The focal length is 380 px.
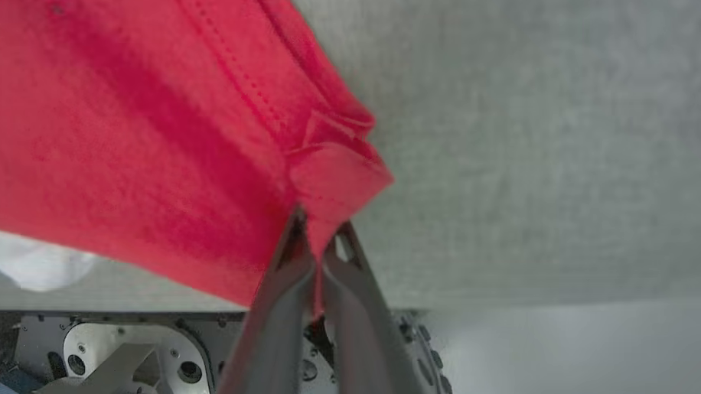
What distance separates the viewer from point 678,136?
3.76 inches

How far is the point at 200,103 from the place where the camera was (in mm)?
96

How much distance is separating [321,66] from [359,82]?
0.011 metres

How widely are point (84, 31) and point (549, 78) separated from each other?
119 millimetres

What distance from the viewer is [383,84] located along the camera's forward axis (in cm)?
9.8

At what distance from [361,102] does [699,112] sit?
80 mm

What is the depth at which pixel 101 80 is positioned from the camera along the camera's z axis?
0.309ft

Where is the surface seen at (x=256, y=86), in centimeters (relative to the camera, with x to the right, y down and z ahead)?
(-2.4, -2.8, 9.3)

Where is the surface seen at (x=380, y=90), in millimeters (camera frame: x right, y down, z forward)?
(8, -28, 99)

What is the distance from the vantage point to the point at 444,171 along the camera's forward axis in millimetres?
104

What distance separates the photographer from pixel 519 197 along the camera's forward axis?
4.10 inches

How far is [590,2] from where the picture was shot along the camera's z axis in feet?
0.289

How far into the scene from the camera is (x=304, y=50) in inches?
3.60

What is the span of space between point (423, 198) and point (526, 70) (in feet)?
0.132

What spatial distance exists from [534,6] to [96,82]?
112 millimetres

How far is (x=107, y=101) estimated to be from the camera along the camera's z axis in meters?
0.095

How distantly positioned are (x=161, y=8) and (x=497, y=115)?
8.9 centimetres

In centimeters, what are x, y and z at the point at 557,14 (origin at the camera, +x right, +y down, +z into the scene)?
(4.8, -4.2, 8.9)
